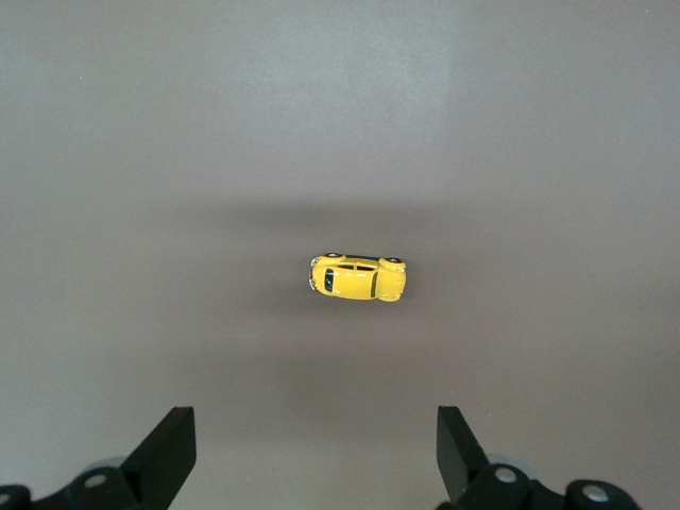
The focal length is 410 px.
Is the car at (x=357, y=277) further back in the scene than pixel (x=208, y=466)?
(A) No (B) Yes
A
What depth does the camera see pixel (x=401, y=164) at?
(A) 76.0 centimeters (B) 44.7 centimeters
B
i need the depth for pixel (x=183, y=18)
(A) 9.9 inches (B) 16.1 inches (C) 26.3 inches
B
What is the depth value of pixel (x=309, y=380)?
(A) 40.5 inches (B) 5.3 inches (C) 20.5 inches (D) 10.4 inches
C
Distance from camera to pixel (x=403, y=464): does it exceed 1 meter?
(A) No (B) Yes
A
